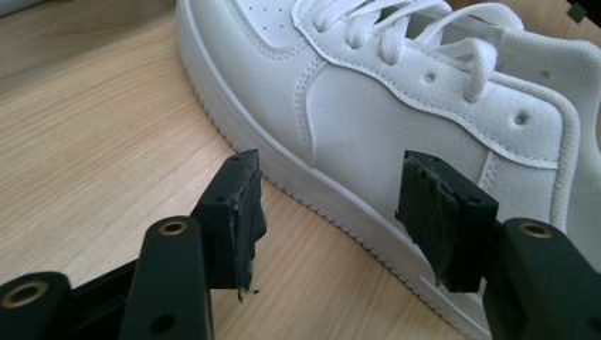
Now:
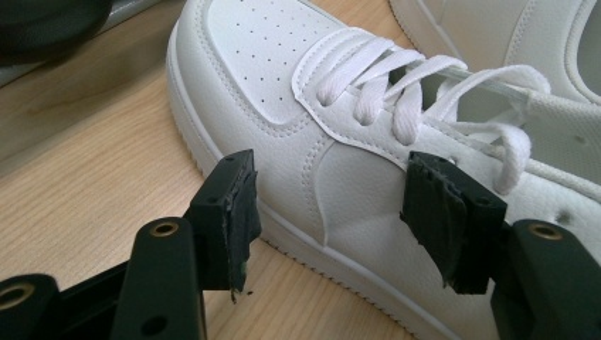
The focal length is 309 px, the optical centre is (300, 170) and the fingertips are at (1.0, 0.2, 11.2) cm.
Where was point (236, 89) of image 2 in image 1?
[241, 17]
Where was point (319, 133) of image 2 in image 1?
[314, 56]
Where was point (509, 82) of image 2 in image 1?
[487, 21]
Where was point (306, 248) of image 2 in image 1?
[296, 172]
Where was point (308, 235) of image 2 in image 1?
[296, 156]
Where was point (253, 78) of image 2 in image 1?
[257, 9]
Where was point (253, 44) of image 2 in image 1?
out of view
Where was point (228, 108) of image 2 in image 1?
[233, 33]
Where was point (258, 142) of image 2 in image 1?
[258, 64]
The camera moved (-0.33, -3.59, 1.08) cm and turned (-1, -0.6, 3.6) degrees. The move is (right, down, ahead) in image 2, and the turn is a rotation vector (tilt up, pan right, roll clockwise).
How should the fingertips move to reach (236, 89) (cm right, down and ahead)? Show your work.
Same point in image 1: (241, 17)
Lens distortion: small
With the camera's turn undone = (241, 17) rotated by (1, 0.6, -3.6) degrees = (234, 15)
Shift in y = 15 - 89 = -74 px
Pixels from centre = 15 - 170 = -155 px
Depth = (focal length * move down - pixels from centre * move ahead) / shift = (309 * (-3.59) - (-155) * 1.08) / (-74) = (-1109.31 - (-167.4)) / (-74) = -941.91 / (-74) = 12.7 cm
Right of the camera = (x - centre x) * depth / focal length = (236 - 300) * 12.7 / 309 = -2.6 cm
Down from the camera = (y - centre y) * depth / focal length = (89 - 170) * 12.7 / 309 = -3.3 cm
Offset = (right, down, depth) - fingertips = (-2.6, -3.3, 12.7) - (1.0, 0.2, 11.2) = (-3.6, -3.5, 1.5) cm
Between the fingers? no
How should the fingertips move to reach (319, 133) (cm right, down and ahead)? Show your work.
Same point in image 1: (314, 56)
Lens distortion: small
With the camera's turn undone = (314, 56) rotated by (1, 0.6, -3.6) degrees = (310, 49)
Shift in y = 49 - 133 = -84 px
Pixels from centre = 49 - 170 = -121 px
Depth = (focal length * move down - pixels from centre * move ahead) / shift = (309 * (-3.59) - (-121) * 1.08) / (-84) = (-1109.31 - (-130.68)) / (-84) = -978.63 / (-84) = 11.7 cm
Right of the camera = (x - centre x) * depth / focal length = (319 - 300) * 11.7 / 309 = 0.7 cm
Down from the camera = (y - centre y) * depth / focal length = (133 - 170) * 11.7 / 309 = -1.4 cm
Offset = (right, down, depth) - fingertips = (0.7, -1.4, 11.7) - (1.0, 0.2, 11.2) = (-0.3, -1.6, 0.5) cm
Between the fingers? maybe
